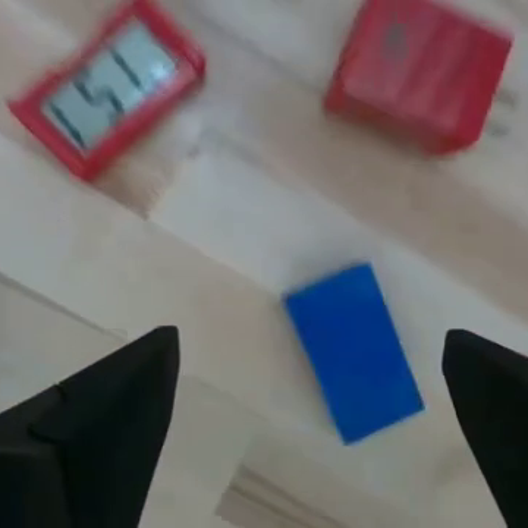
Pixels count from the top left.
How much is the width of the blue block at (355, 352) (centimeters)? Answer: 3.3 cm
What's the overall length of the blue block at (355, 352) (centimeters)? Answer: 6.0 cm
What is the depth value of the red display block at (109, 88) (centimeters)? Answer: 16.0 cm
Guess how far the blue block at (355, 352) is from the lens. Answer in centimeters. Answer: 17.3 cm
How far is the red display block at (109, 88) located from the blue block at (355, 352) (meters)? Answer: 0.125 m
